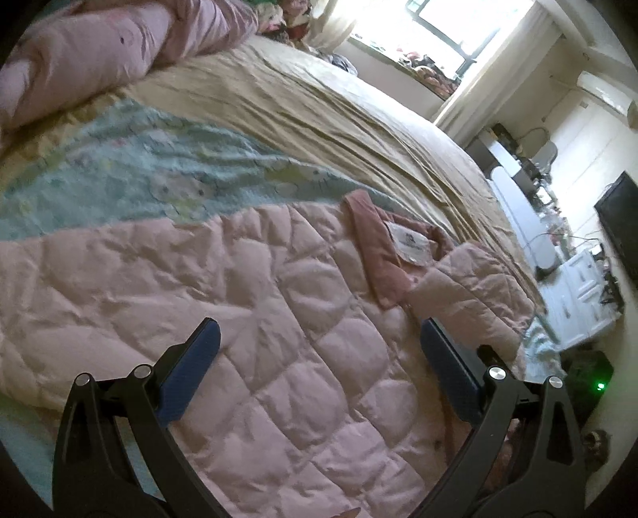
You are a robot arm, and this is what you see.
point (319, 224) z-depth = 0.28 m.
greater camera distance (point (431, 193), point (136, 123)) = Point (431, 193).
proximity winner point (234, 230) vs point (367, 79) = Point (234, 230).
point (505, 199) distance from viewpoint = 1.60 m.
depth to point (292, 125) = 0.46 m.
